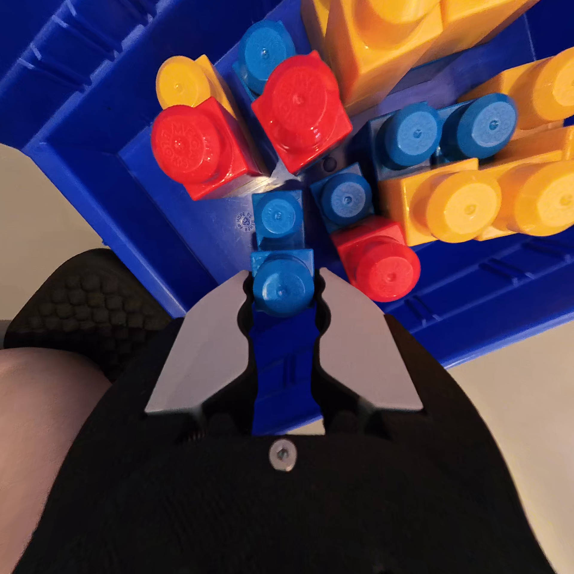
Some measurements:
> Is distance camera to the point at x=521, y=251 smaller than 2.8 inches?
A. No B. Yes
A
> Is distance camera to the point at x=57, y=257 smaller than 20 inches?
A. No B. Yes
B
> Is distance camera to the point at x=141, y=269 smaller than 5 inches?
A. No B. Yes
A
> Is distance camera to the point at x=455, y=364 smaller than 3 inches?
A. No B. Yes
A
> Is distance camera to the point at x=100, y=54 smaller than 3 inches?
A. Yes B. No
B
> Is distance camera to the point at x=387, y=561 smaller than 1 inch?
A. No B. Yes
A
> Report the point-to-point distance between the point at x=100, y=54 and the point at x=141, y=269.
A. 7.3 inches B. 2.5 inches C. 4.3 inches
C
> What depth would a depth sensor at the camera report for the point at x=68, y=211?
A. 7.9 inches B. 15.1 inches
A
